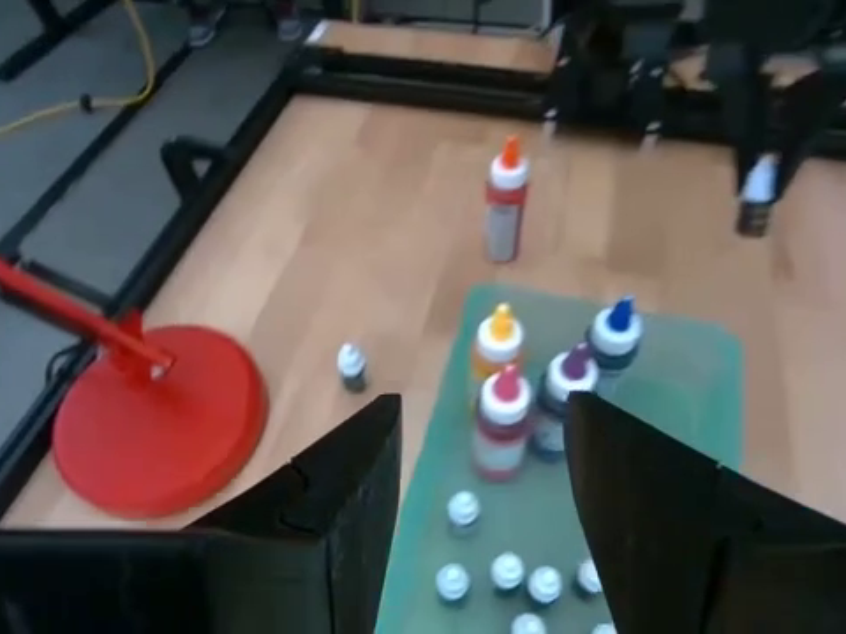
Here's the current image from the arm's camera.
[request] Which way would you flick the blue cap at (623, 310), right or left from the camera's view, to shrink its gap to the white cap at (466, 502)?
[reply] Left
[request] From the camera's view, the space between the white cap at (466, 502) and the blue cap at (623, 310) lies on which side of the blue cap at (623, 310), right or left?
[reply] Left
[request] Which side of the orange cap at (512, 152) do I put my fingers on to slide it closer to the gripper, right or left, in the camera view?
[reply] Right
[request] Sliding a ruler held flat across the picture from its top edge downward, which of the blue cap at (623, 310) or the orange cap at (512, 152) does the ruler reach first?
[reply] The orange cap
